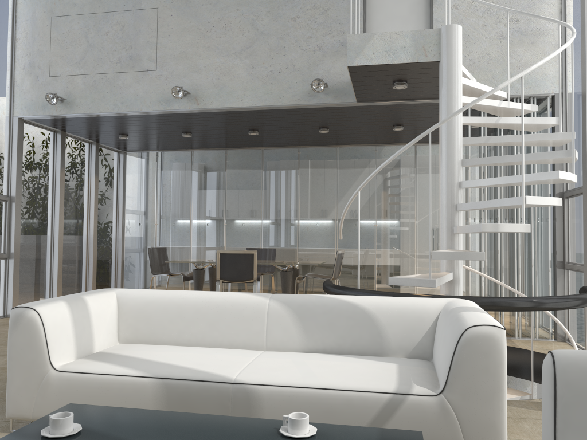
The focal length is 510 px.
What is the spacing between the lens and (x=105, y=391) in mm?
2650

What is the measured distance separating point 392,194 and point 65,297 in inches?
249

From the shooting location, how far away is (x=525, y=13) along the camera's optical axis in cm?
505

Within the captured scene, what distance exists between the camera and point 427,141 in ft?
27.4

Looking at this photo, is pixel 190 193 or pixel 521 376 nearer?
pixel 521 376

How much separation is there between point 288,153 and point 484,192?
3944 millimetres

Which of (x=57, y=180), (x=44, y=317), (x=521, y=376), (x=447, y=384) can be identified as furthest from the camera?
(x=57, y=180)

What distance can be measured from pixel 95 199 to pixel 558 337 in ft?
23.5

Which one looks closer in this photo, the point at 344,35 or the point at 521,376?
the point at 521,376

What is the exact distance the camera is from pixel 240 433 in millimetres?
1793

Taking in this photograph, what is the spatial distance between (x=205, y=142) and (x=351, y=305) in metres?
6.00

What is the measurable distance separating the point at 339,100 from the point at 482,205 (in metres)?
2.53

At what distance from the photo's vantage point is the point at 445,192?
450cm

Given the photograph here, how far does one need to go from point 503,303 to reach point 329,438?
2.09m

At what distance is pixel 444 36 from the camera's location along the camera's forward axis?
179 inches

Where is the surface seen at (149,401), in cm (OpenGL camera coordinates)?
(-74, -93, -260)

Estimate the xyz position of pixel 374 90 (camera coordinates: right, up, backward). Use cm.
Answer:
(87, 140, -552)

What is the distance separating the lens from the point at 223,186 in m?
9.13

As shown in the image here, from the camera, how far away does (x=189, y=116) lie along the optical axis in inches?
265

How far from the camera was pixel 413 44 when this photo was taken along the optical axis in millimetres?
4645

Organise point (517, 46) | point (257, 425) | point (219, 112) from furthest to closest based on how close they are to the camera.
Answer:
point (219, 112)
point (517, 46)
point (257, 425)

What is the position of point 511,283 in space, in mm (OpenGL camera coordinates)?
(2464, -724, -5758)

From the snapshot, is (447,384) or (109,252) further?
(109,252)
